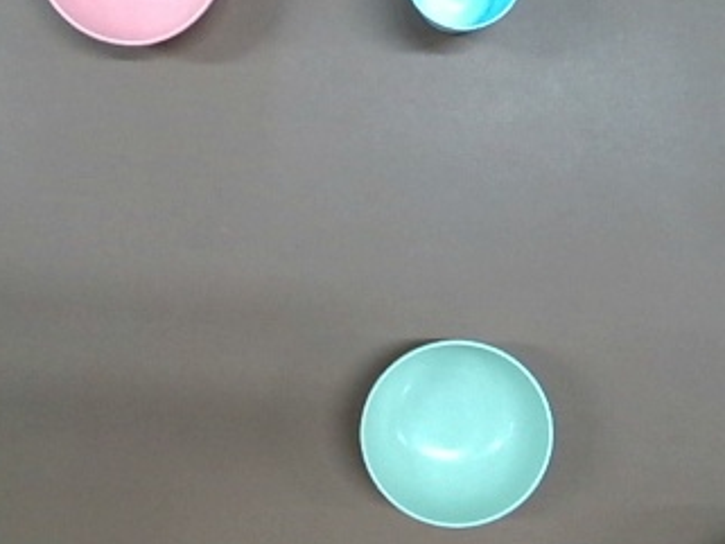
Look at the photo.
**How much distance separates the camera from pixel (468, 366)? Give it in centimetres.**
64.8 centimeters

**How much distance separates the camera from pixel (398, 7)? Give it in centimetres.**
63.0 centimeters

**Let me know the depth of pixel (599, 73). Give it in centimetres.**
63.0 centimeters

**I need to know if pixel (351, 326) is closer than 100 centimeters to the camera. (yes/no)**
Yes

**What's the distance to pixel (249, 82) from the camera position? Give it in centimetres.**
64.1 centimeters

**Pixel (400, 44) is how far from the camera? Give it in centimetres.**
63.3 centimeters

